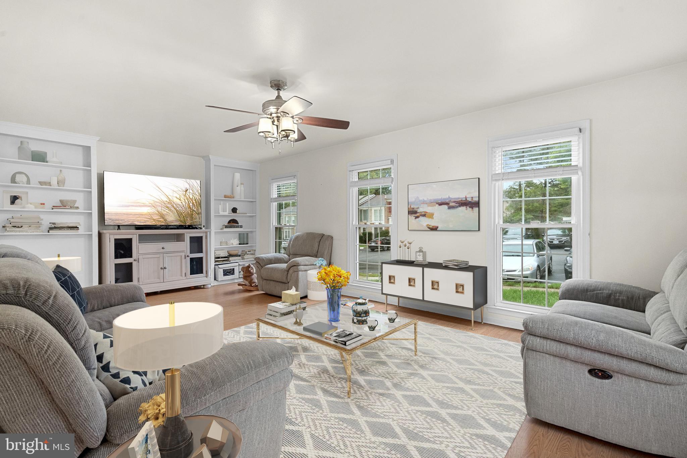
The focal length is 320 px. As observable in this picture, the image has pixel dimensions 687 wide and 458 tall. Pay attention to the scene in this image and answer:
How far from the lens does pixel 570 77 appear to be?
304 centimetres

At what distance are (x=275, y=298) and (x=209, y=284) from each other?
1.71 meters

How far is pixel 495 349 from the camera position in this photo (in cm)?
309

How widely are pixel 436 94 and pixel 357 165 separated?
203cm

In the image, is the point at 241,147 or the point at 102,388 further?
the point at 241,147

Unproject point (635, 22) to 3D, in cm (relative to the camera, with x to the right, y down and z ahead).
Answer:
(201, -142, 221)

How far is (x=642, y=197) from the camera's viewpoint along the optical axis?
2.97 m

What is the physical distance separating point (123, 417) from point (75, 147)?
5.63m

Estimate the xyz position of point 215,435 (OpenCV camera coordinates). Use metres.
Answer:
(-0.41, 0.67, 1.03)

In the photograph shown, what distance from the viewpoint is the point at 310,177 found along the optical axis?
19.7 feet

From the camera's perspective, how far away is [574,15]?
2.13m

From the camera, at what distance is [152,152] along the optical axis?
5926mm

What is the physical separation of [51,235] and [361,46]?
5.33 m

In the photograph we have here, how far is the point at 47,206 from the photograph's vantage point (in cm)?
483

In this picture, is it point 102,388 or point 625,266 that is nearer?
point 102,388

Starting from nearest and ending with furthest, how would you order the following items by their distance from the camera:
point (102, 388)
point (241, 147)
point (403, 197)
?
point (102, 388), point (403, 197), point (241, 147)

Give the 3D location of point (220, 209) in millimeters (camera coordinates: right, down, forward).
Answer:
(-2564, -414, 6707)

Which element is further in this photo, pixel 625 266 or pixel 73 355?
pixel 625 266

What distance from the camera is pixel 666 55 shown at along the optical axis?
8.79 feet

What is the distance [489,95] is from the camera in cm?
345

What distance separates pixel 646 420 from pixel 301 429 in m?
1.84

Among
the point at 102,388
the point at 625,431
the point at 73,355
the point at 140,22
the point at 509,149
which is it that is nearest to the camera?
the point at 73,355

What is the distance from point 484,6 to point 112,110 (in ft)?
13.3
